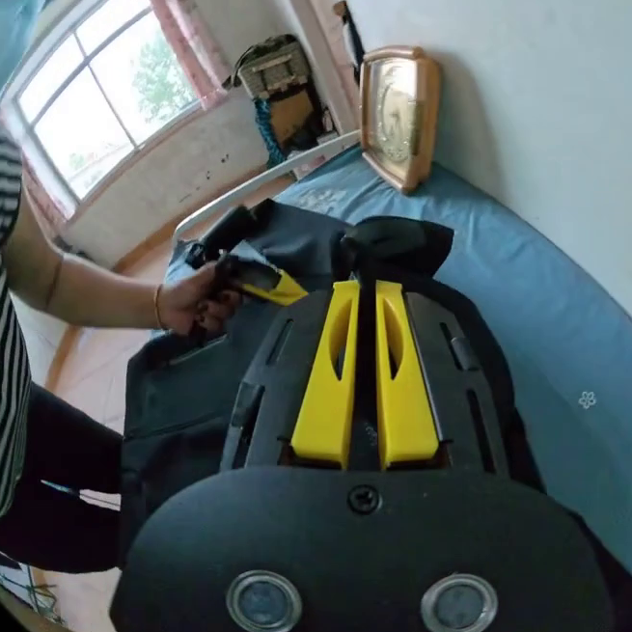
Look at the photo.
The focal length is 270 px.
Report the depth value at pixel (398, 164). 620 mm
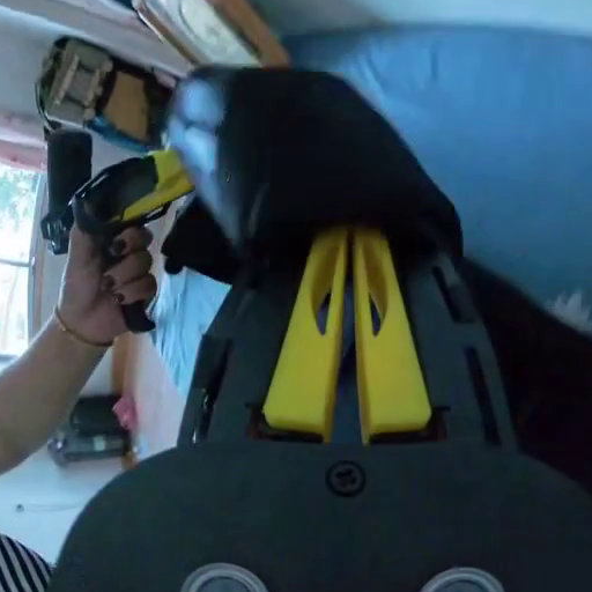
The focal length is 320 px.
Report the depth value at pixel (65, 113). 1397 mm
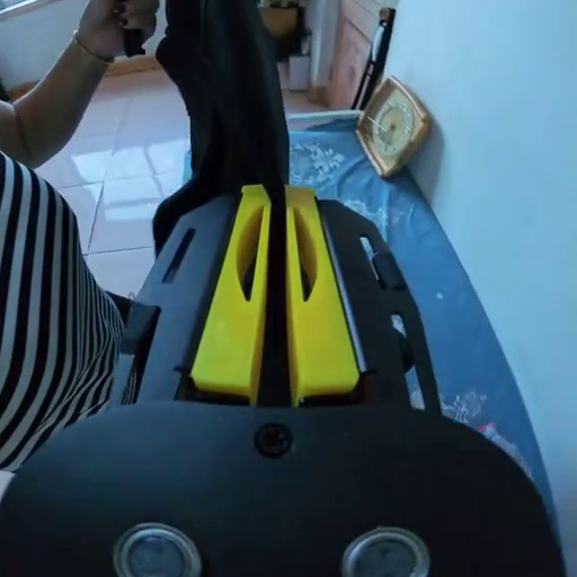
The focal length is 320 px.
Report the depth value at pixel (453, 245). 1084 mm
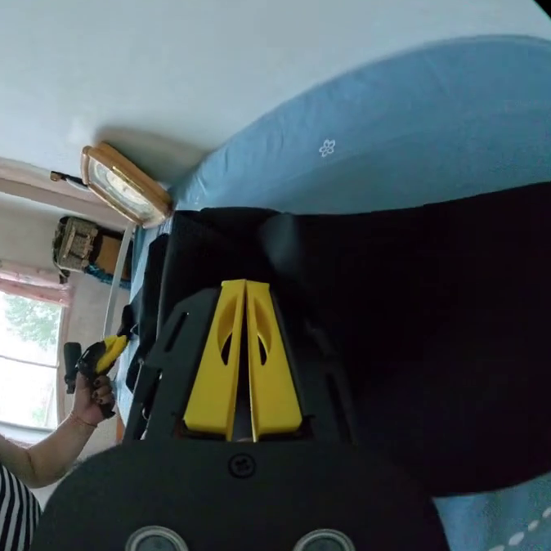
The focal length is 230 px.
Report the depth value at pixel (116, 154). 519 mm
